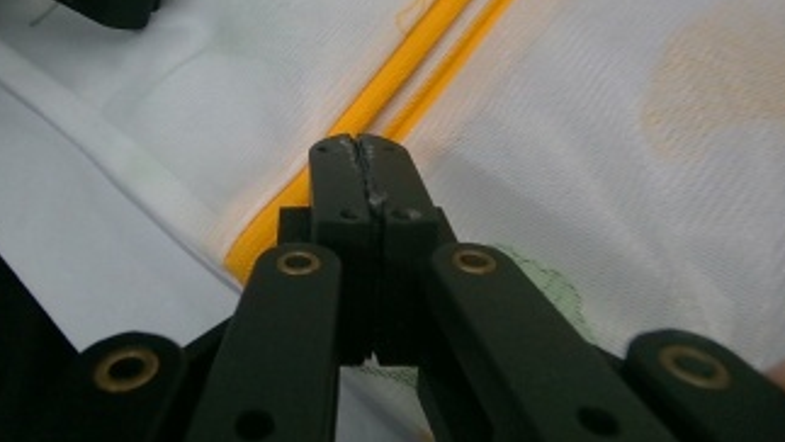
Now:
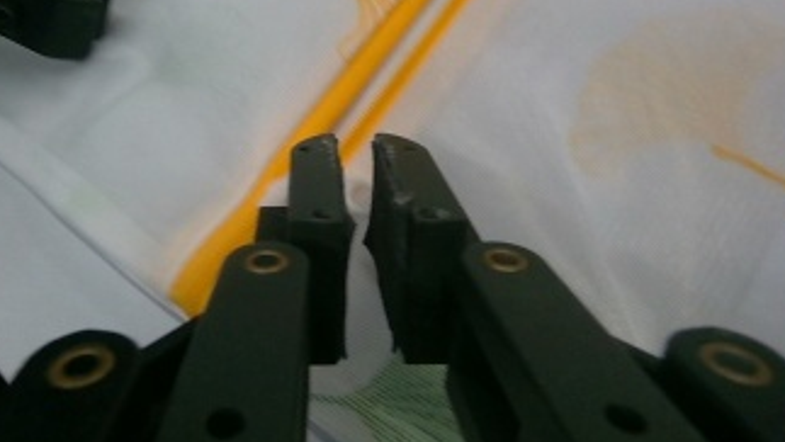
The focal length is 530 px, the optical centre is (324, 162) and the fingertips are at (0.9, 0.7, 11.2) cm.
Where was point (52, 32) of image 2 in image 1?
[111, 1]
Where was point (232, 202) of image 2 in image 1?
[286, 175]
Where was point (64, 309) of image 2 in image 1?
[122, 273]
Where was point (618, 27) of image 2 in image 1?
[700, 0]
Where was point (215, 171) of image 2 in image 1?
[269, 143]
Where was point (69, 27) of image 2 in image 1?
out of view
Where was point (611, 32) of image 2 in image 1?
[692, 5]
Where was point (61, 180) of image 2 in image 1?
[119, 149]
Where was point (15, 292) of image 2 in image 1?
[75, 255]
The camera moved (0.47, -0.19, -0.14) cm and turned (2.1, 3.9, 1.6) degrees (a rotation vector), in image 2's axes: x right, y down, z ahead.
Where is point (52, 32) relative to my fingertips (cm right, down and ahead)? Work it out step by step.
In image 1: (111, 1)
Lens distortion: small
Corrected for the turn = (111, 1) rotated by (-2.1, -3.9, -1.6) degrees = (66, 24)
Parallax in x = 66 - 52 = 14 px
Pixels from centre = 66 - 324 = -258 px
Depth = (focal length × move right - pixels from centre × move ahead) / parallax = (530 × 0.47 - (-258) × (-0.14)) / 14 = (249.1 - 36.12) / 14 = 212.98 / 14 = 15.2 cm
Right of the camera = (x - centre x) × depth / focal length = (52 - 324) × 15.2 / 530 = -7.8 cm
Down from the camera = (y - centre y) × depth / focal length = (32 - 162) × 15.2 / 530 = -3.7 cm
Offset = (right, down, depth) - fingertips = (-7.8, -3.7, 15.2) - (0.9, 0.7, 11.2) = (-8.7, -4.4, 4.0) cm
Between the fingers? no
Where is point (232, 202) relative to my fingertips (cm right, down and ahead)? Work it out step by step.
In image 1: (286, 175)
Lens distortion: small
Corrected for the turn = (286, 175) rotated by (-2.1, -3.9, -1.6) degrees = (250, 196)
Parallax in x = 250 - 232 = 18 px
Pixels from centre = 250 - 324 = -74 px
Depth = (focal length × move right - pixels from centre × move ahead) / parallax = (530 × 0.47 - (-74) × (-0.14)) / 18 = (249.1 - 10.36) / 18 = 238.74 / 18 = 13.3 cm
Right of the camera = (x - centre x) × depth / focal length = (232 - 324) × 13.3 / 530 = -2.3 cm
Down from the camera = (y - centre y) × depth / focal length = (202 - 162) × 13.3 / 530 = 1.0 cm
Offset = (right, down, depth) - fingertips = (-2.3, 1.0, 13.3) - (0.9, 0.7, 11.2) = (-3.2, 0.3, 2.1) cm
Between the fingers? no
